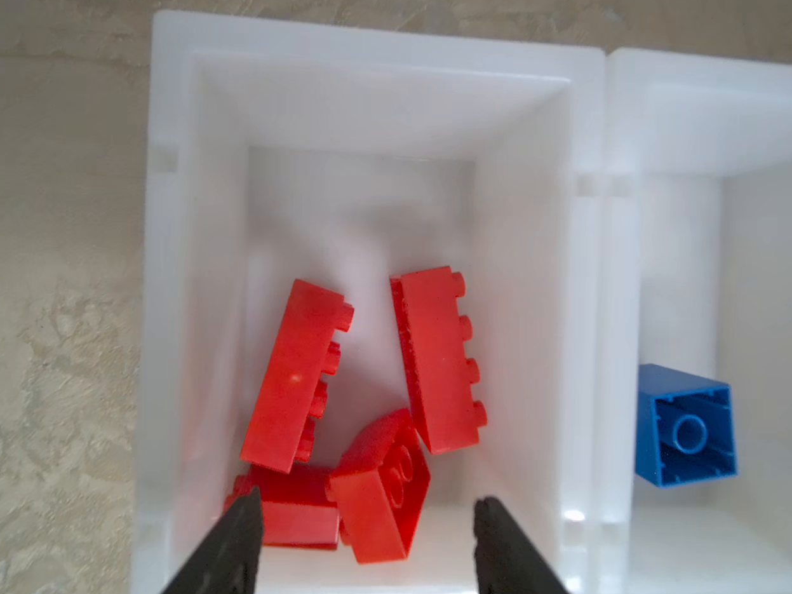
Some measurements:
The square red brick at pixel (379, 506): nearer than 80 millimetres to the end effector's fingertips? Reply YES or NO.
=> YES
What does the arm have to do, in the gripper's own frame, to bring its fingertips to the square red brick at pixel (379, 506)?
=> right: 4 millimetres, down: 43 millimetres, forward: 38 millimetres
